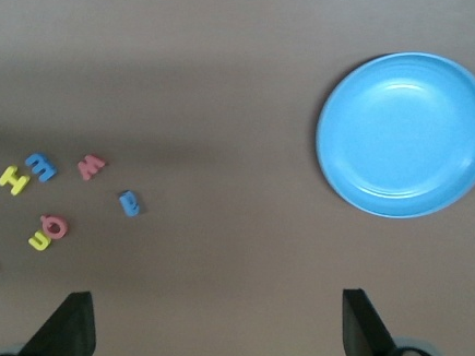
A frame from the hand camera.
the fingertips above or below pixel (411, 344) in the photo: above
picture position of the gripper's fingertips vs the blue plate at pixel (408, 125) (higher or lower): lower
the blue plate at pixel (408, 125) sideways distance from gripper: right by 20.6 centimeters
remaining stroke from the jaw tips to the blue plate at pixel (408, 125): 34.2 centimeters
